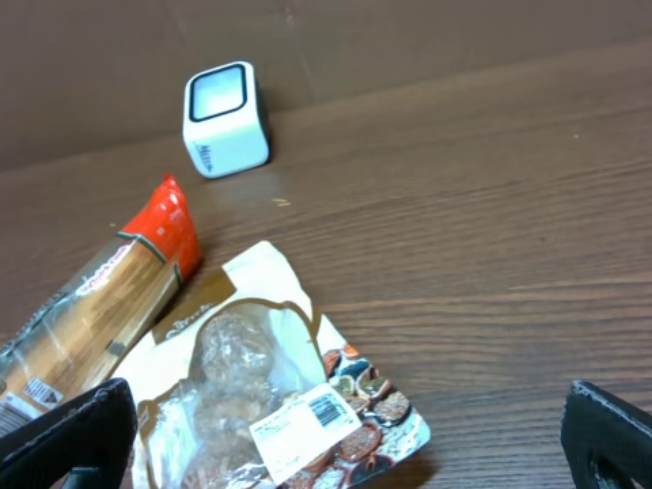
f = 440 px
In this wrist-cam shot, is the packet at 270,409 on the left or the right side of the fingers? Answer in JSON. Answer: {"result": "left"}
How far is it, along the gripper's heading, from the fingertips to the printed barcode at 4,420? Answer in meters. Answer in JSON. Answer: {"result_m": 0.120}
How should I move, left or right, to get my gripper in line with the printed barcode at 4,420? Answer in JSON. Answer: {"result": "left"}
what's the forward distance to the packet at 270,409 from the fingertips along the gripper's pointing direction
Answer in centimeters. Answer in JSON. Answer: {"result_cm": 10.7}
